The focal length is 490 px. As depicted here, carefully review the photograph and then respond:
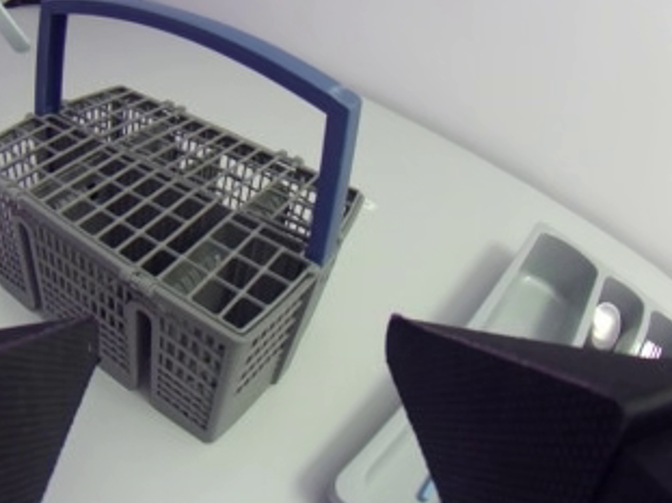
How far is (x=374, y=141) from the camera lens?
2.123 feet

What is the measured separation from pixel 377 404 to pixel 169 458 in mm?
148

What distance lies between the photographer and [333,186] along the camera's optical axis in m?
0.226

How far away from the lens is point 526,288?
19.19 inches

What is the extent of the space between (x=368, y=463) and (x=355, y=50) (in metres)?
0.653

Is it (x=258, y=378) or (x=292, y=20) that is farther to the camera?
(x=292, y=20)

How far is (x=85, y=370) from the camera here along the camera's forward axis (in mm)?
86

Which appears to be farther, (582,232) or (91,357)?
(582,232)

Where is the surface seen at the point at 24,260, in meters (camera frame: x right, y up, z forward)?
(-0.192, -0.009, 0.263)

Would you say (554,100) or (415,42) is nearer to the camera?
(554,100)

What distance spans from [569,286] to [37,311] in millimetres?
489

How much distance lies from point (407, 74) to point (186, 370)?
2.020 ft

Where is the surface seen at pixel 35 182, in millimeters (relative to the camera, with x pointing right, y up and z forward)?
(-169, 37, 239)

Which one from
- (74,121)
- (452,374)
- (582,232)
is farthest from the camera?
(582,232)

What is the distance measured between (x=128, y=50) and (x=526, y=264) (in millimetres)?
661

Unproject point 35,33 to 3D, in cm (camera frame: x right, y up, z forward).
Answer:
(-51.7, 38.1, 68.1)

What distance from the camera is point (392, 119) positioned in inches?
28.23

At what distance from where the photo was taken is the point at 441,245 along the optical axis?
510 mm

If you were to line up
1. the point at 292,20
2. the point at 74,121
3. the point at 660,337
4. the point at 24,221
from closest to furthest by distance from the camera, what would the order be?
1. the point at 24,221
2. the point at 74,121
3. the point at 660,337
4. the point at 292,20

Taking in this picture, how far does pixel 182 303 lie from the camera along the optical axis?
21.0 centimetres

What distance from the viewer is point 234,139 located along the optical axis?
323 mm

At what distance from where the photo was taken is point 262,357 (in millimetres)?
256

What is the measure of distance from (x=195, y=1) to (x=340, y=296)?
744mm
